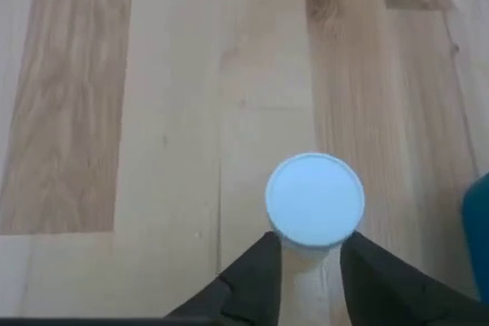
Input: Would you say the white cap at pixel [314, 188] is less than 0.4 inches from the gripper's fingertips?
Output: no
